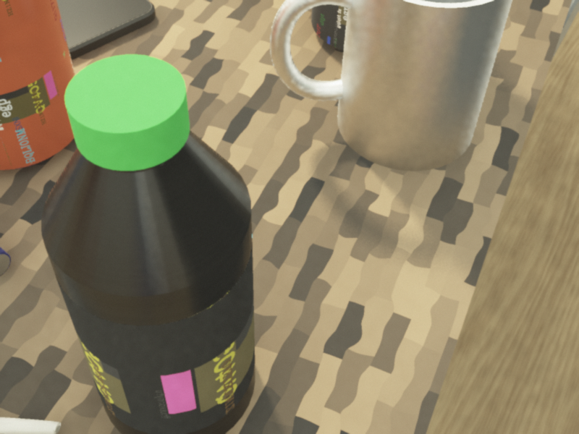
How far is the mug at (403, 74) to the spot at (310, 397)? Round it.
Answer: approx. 15 cm
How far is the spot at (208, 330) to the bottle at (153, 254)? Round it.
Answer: approx. 4 cm
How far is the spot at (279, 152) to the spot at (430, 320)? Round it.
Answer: approx. 12 cm
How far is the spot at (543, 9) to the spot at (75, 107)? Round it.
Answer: approx. 38 cm
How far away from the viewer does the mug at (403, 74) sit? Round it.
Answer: approx. 34 cm
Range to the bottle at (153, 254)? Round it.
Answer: approx. 20 cm
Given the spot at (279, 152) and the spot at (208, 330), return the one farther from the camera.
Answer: the spot at (279, 152)
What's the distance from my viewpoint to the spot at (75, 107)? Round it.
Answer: approx. 18 cm
